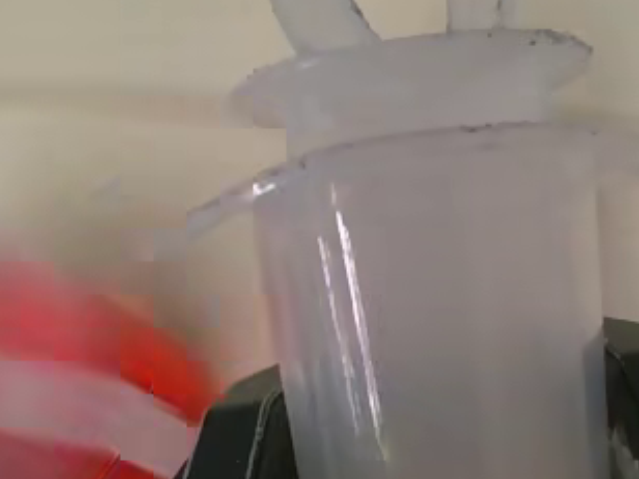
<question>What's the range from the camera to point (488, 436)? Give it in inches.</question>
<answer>approximately 2.9 inches</answer>
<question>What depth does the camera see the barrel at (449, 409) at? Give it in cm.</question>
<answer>approximately 7.4 centimetres</answer>
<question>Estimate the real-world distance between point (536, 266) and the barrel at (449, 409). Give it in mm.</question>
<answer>approximately 15 millimetres</answer>
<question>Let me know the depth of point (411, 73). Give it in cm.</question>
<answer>approximately 7.7 centimetres</answer>
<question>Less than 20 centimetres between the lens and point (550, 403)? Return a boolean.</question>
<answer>true</answer>
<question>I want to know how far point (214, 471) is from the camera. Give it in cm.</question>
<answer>approximately 7.2 centimetres</answer>
